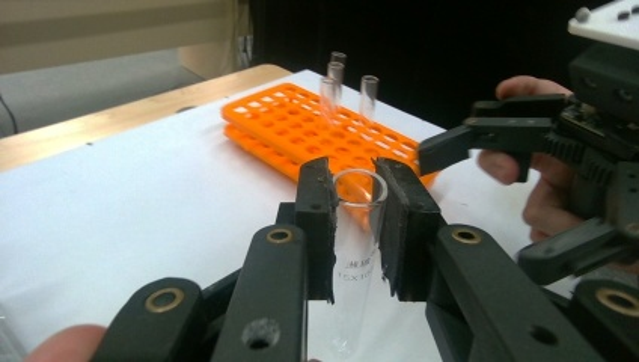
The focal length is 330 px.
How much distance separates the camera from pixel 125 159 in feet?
1.191

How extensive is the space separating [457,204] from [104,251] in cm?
35.5

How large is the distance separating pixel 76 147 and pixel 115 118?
0.249 feet

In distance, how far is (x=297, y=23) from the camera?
4.463 ft

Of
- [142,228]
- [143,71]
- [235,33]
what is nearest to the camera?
[142,228]

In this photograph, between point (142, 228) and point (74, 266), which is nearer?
point (74, 266)

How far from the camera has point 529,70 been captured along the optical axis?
2.927 ft

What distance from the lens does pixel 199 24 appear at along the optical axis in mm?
1609

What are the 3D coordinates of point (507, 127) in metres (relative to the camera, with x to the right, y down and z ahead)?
(0.116, -0.033, 0.201)

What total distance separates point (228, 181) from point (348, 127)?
152mm

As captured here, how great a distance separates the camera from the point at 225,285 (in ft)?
0.229

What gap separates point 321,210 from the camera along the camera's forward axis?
80 mm

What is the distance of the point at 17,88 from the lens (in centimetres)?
167.9

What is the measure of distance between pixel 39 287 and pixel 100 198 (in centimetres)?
9.7

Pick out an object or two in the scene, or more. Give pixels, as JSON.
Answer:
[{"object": "clear test tube", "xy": [354, 255]}]

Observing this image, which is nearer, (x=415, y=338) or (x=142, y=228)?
(x=415, y=338)

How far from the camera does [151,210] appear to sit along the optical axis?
0.311m

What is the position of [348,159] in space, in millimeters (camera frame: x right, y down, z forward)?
(30, -22, 335)
